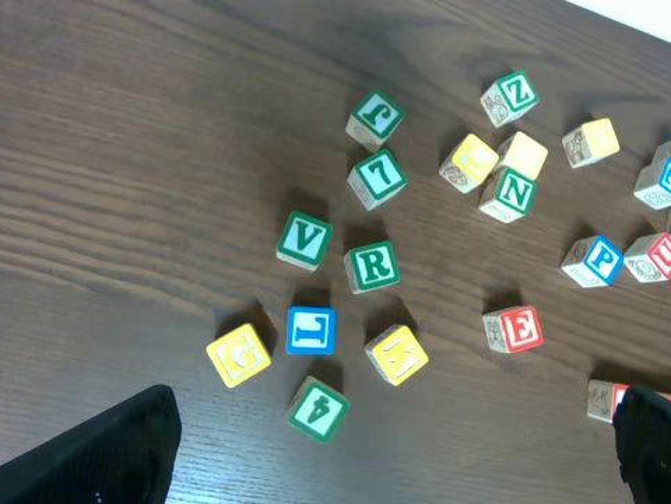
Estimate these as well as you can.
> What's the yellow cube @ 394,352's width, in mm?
33 mm
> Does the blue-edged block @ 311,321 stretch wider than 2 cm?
Yes
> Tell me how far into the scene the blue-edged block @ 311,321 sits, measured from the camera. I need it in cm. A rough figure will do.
30 cm
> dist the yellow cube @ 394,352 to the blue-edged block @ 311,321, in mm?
60 mm
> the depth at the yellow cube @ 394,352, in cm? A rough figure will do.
31 cm
